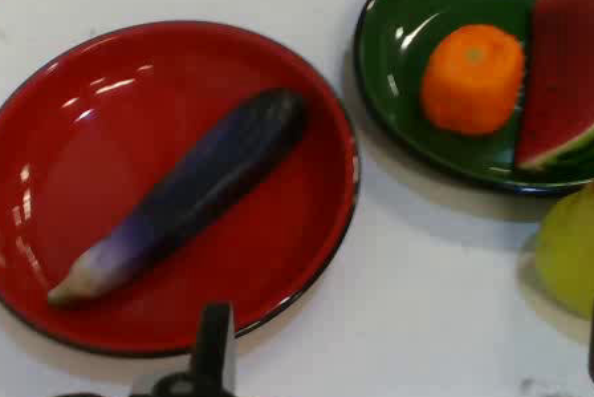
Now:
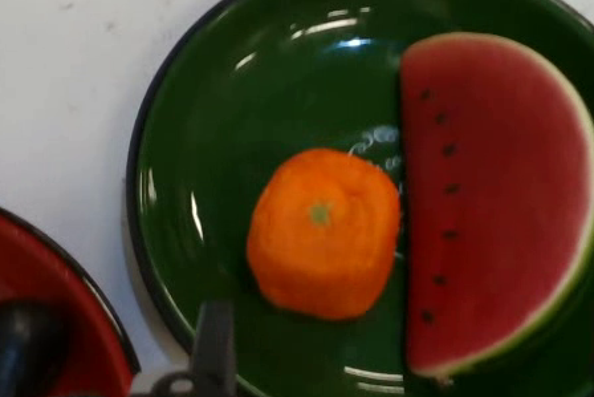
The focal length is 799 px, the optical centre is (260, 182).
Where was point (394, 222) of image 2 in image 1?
[518, 67]
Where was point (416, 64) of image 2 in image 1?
[544, 0]
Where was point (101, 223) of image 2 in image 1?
[330, 72]
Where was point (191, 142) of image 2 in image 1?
[391, 32]
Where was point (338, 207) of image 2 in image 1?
[485, 53]
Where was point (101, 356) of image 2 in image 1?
[332, 122]
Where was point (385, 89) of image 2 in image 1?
[520, 17]
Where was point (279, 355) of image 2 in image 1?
[434, 148]
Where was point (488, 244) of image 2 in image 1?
[576, 89]
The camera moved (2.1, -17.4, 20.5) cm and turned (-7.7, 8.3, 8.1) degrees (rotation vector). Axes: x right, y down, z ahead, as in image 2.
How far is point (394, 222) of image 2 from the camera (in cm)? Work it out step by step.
Same point in image 1: (518, 67)
Lens distortion: small
With the camera's turn undone = (518, 67) rotated by (7.7, -8.3, -8.1) degrees = (375, -67)
Shift in y = -67 - 222 = -289 px
Pixels from centre = -67 - 182 = -249 px
Depth = (focal length · move down - pixels from centre · move ahead) / shift = (799 · (-17.4) - (-249) · 20.5) / (-289) = (-13902.6 - (-5104.5)) / (-289) = -8798.1 / (-289) = 30.4 cm
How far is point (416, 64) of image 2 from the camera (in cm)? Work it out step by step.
Same point in image 1: (544, 0)
Lens distortion: small
With the camera's turn undone = (544, 0) rotated by (7.7, -8.3, -8.1) degrees = (393, -139)
Shift in y = -139 - 64 = -203 px
Pixels from centre = -139 - 182 = -321 px
Depth = (focal length · move down - pixels from centre · move ahead) / shift = (799 · (-17.4) - (-321) · 20.5) / (-203) = (-13902.6 - (-6580.5)) / (-203) = -7322.1 / (-203) = 36.1 cm
